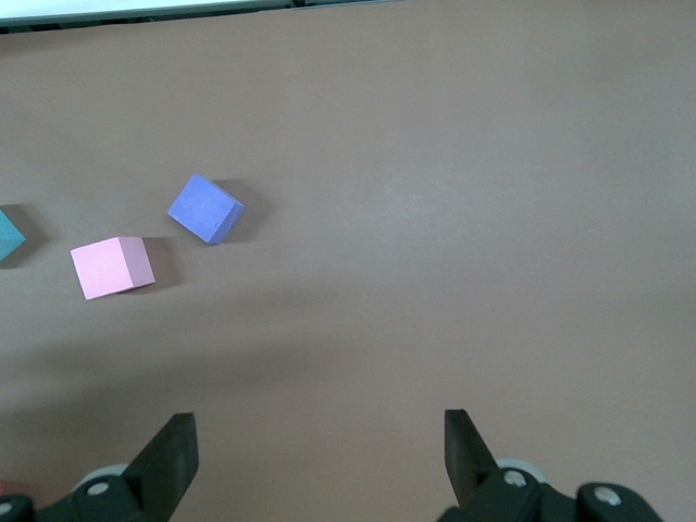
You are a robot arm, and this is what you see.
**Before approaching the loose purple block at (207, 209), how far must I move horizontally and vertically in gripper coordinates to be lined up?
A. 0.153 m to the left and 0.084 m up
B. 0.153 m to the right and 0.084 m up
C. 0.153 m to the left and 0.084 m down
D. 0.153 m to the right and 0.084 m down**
A. 0.153 m to the left and 0.084 m up

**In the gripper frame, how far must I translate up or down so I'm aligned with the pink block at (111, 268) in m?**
0.016 m up

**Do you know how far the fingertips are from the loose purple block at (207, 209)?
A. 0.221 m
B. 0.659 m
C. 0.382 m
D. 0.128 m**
C. 0.382 m

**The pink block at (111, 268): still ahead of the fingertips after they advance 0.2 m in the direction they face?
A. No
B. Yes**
B. Yes

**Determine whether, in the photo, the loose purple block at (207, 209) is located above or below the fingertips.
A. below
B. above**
B. above

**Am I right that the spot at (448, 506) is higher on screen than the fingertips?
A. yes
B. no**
B. no

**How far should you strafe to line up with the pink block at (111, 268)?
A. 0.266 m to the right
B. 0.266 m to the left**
B. 0.266 m to the left

